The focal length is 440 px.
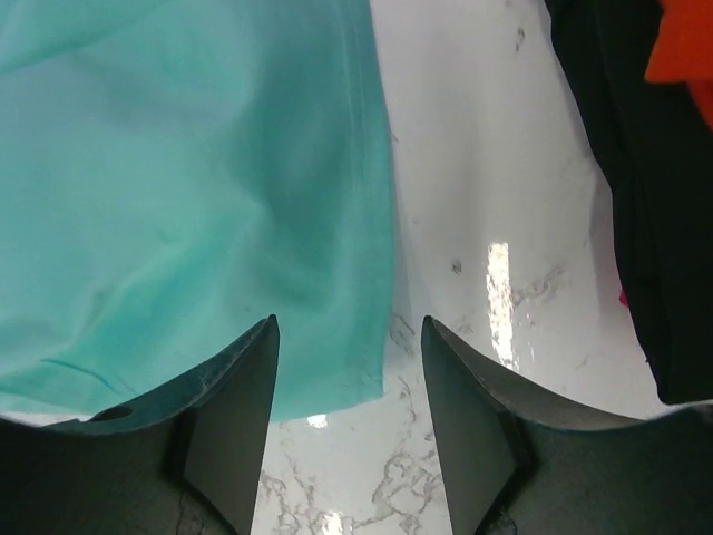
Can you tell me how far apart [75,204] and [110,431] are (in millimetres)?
199

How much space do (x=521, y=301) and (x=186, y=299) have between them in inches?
6.10

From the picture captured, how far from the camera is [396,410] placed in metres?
0.212

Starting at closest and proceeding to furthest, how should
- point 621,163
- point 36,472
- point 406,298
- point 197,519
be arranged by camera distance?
point 36,472, point 197,519, point 621,163, point 406,298

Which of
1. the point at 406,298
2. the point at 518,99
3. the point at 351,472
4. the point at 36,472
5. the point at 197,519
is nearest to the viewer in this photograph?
the point at 36,472

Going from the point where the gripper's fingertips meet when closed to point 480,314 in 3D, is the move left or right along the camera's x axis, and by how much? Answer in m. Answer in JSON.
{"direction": "right", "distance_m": 0.059}

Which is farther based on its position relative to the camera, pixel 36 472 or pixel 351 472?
pixel 351 472

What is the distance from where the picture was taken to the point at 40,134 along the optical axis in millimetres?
214

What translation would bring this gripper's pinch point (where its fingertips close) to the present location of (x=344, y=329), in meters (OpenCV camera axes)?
(-0.003, 0.008, 0.057)

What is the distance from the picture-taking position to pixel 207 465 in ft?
0.258

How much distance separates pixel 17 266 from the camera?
0.739ft

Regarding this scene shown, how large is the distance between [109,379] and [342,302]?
0.132 meters

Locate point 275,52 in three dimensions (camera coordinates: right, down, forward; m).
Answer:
(-0.034, -0.093, 0.187)

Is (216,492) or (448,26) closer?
(216,492)

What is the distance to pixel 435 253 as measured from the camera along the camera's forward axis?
0.195m

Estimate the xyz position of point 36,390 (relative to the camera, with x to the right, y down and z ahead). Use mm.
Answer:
(-175, 67, 236)

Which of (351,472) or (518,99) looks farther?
(351,472)

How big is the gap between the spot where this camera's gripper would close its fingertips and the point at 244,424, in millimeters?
54

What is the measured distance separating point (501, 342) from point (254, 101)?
15.3 cm

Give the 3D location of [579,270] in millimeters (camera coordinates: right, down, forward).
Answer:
(96, 1, 184)

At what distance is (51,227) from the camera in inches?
8.64

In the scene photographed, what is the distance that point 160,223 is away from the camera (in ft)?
0.674

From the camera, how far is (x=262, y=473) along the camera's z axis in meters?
0.233

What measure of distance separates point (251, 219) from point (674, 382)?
170mm

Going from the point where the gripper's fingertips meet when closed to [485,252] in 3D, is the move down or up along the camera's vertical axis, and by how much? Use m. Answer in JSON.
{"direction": "up", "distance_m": 0.028}

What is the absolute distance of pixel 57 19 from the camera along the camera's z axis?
0.201 meters

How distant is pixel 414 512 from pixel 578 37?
22.2 cm
